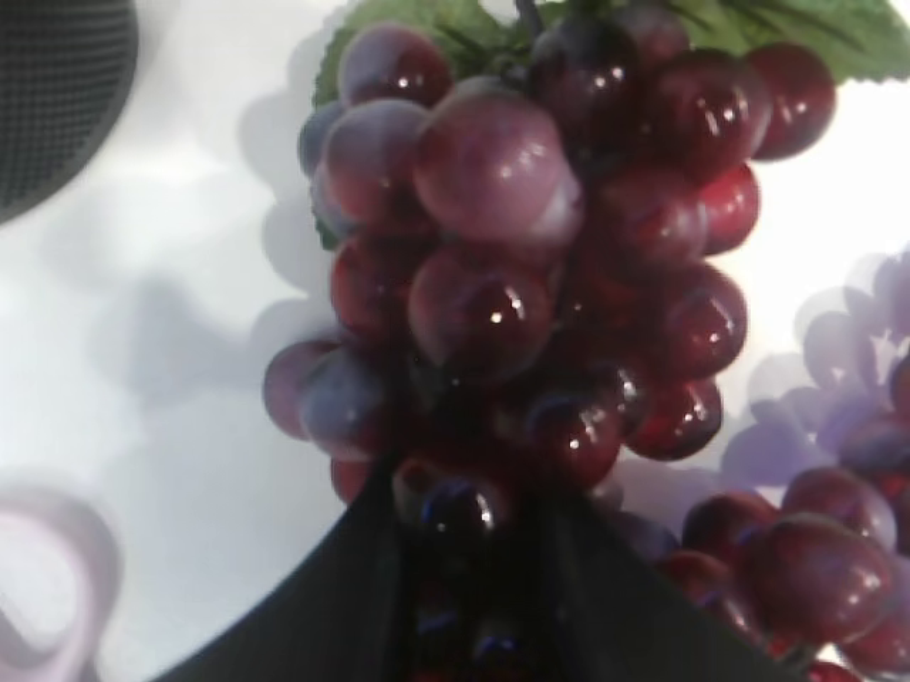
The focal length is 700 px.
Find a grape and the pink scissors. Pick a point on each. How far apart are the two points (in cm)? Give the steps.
Grape: at (390, 60), depth ≈ 10.9 cm
Pink scissors: at (61, 522), depth ≈ 12.0 cm
Offset in the image plane ≈ 9.4 cm
Depth offset = 12.0 - 10.9 = 1.1 cm
Distance = √(offset in the image plane² + depth offset²) = √(9.4² + 1.1²) = 9.5 cm
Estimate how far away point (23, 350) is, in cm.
12.2
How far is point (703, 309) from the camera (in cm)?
10.4
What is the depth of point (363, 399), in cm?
10.4
